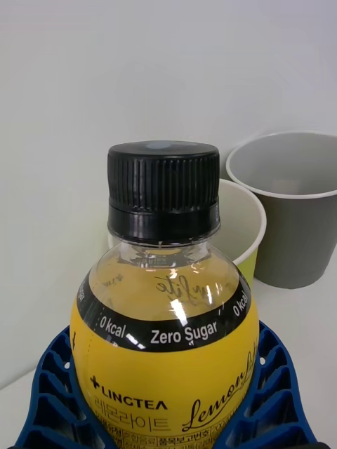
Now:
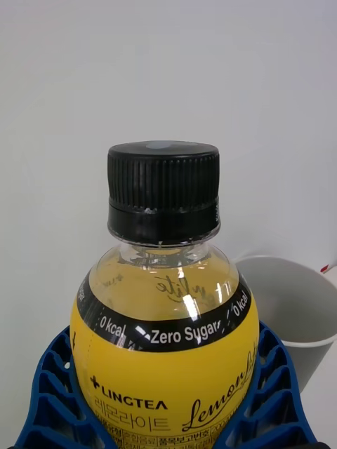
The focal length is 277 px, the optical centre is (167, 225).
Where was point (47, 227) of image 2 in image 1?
[34, 90]
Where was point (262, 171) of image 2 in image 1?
[265, 21]
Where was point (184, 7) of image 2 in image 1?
out of view
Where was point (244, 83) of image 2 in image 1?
out of view
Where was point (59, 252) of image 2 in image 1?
[52, 118]
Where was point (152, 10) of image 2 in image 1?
out of view
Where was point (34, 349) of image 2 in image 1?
[52, 220]
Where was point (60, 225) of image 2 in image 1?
[47, 87]
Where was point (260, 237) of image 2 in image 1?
[274, 109]
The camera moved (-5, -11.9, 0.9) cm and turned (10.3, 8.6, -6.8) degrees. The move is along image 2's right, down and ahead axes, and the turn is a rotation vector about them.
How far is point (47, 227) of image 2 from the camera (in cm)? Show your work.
Match in image 1: (34, 90)
Lens distortion: small
Without the rotation = (34, 90) rotated by (-10.3, -8.6, 6.8) degrees = (6, 122)
Disparity in y = 122 - 227 = -105 px
Pixels from centre = 122 - 225 = -103 px
Depth = (focal length × move down - pixels from centre × move ahead) / disparity = (277 × (-11.9) - (-103) × 0.9) / (-105) = (-3296.3 - (-92.7)) / (-105) = -3203.6 / (-105) = 30.5 cm
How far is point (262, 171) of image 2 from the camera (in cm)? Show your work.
Match in image 1: (265, 21)
Lens distortion: too large to triangulate
Depth by eye ≈ 46.6 cm
